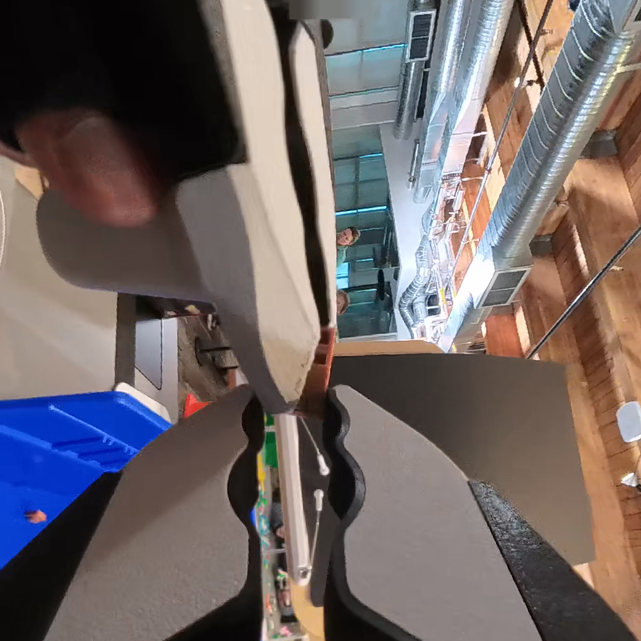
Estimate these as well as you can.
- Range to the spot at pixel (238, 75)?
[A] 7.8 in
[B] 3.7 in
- B
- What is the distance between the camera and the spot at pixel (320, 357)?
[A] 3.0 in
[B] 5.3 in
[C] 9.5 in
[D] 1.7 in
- B
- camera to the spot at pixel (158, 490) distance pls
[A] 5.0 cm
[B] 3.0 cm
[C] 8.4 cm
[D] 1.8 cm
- C
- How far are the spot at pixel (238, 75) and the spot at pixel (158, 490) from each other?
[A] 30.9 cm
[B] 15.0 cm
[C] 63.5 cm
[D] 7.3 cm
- D
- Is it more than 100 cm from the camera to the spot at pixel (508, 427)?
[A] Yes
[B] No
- B
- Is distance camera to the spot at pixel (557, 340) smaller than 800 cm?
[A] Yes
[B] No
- A
